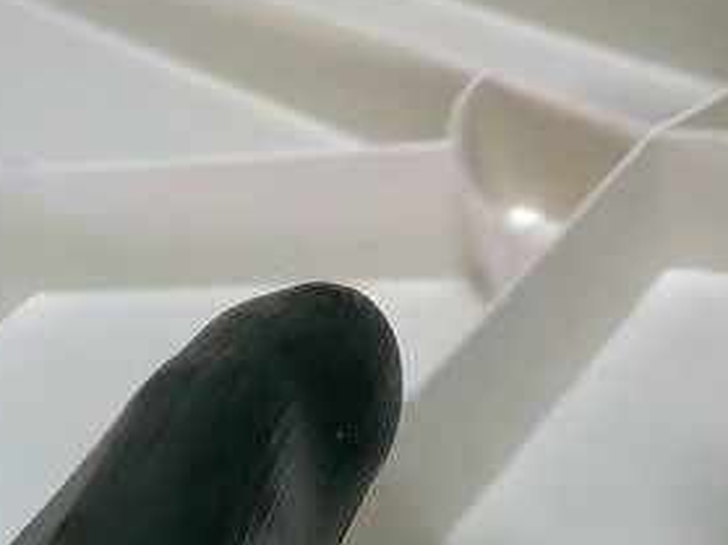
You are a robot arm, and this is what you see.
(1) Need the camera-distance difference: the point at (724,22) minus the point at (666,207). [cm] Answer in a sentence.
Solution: The distance from the camera to the point at (724,22) minus the distance to the point at (666,207) comes out to 2.9 centimetres.
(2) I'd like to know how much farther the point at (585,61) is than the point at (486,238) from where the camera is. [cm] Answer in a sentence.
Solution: The distance from the camera to the point at (585,61) exceeds that to the point at (486,238) by 4.1 centimetres.
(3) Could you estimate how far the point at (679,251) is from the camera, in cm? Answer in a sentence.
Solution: The camera depth at the point at (679,251) is 15.8 centimetres.
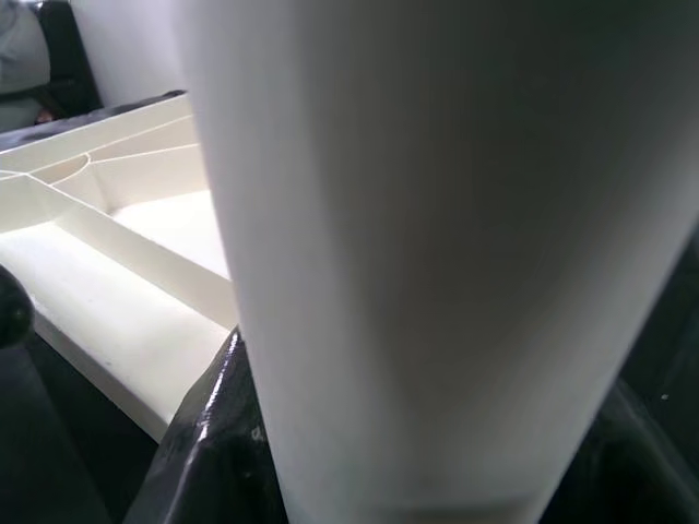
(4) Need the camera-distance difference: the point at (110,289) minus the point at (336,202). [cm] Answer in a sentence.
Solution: The distance from the camera to the point at (110,289) minus the distance to the point at (336,202) comes out to 12.9 centimetres.
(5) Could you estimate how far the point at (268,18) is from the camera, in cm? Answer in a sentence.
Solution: The camera depth at the point at (268,18) is 4.5 centimetres.
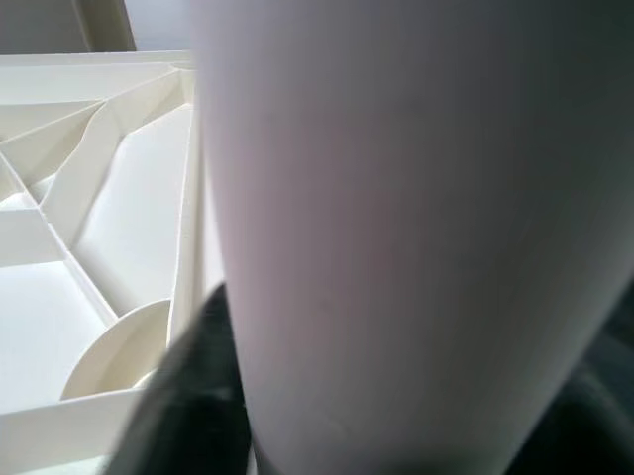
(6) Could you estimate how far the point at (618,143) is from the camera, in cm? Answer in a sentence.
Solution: The camera depth at the point at (618,143) is 4.1 centimetres.
